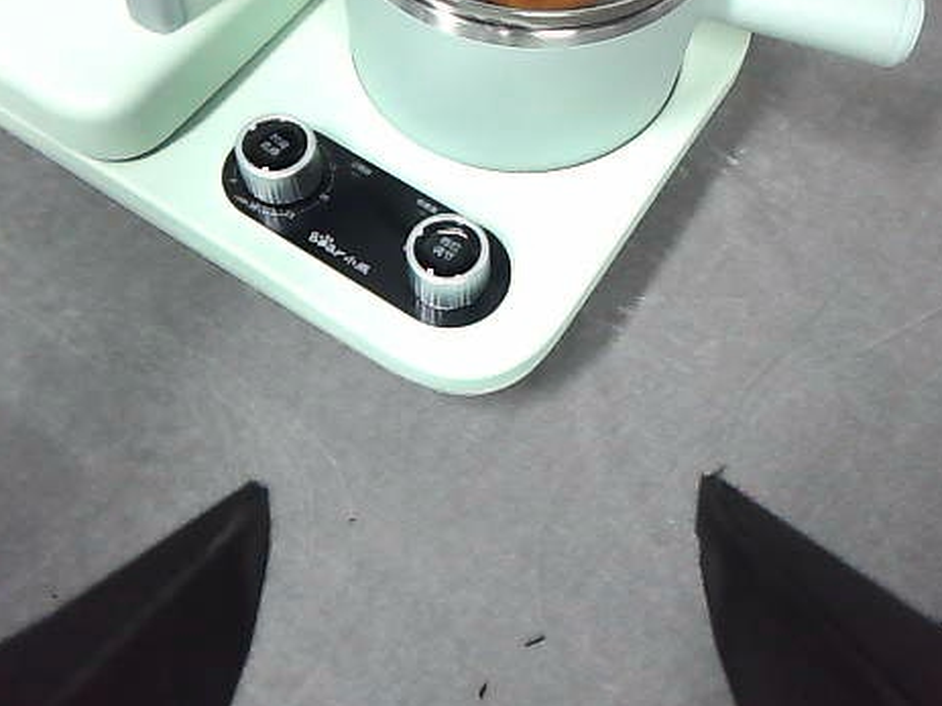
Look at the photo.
how far left right up down to get on the pot located at (503, 88)
Measure in centimetres.
right by 0.8, up by 1.8
Along the tool's pointing axis, how far past the tip is the pot located at (503, 88) (centimetres)? Leave out the unit.
24.6
